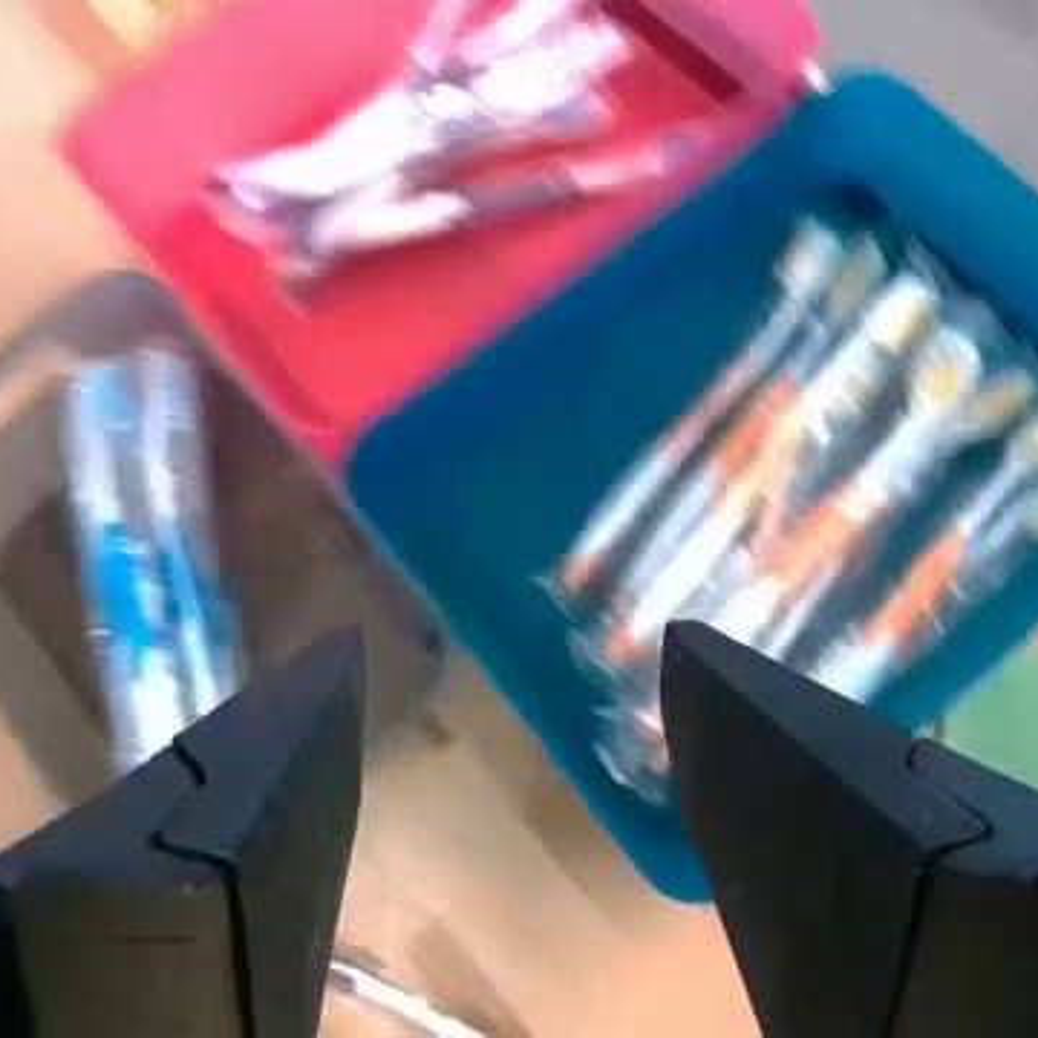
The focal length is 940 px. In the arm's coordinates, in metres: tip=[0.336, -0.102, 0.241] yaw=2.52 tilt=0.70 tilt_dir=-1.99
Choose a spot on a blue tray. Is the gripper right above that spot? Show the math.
Blue tray: at (485, 465)
Where the gripper would land: (583, 767)
Error right in the picture ≈ -0.035 m
Error up in the picture ≈ 0.120 m
Picture right, in the arm's axes = (cos(yaw), sin(yaw)) = (cos(2.52), sin(2.52)) = (-0.813, 0.582)
Picture up, in the arm's axes = (-sin(yaw), cos(yaw)) = (-0.582, -0.813)
Move = error right × picture right + error up × picture up = -0.035 × (-0.813, 0.582) + 0.120 × (-0.582, -0.813) = (-0.041, -0.118) m
New position = tip + move = (0.336, -0.102) + (-0.041, -0.118) = (0.295, -0.220) m
Distance to move = √((-0.041)² + (-0.118)²) = 0.125 m
Lined up (within 0.02 m)? 0.125 ≥ 0.02, so no
